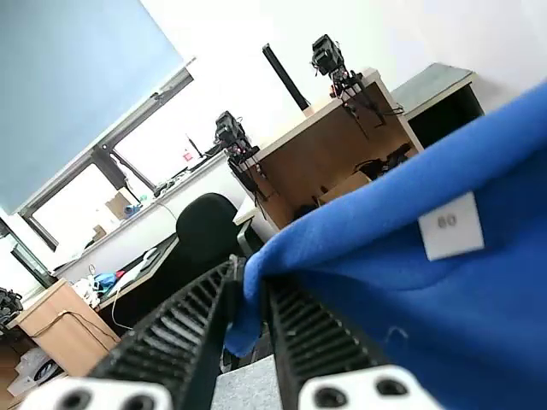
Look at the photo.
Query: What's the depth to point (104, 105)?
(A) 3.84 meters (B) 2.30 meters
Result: B
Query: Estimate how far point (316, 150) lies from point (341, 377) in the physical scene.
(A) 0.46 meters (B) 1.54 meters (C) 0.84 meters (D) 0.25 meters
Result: B
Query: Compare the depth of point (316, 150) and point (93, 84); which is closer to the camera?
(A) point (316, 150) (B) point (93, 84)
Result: A
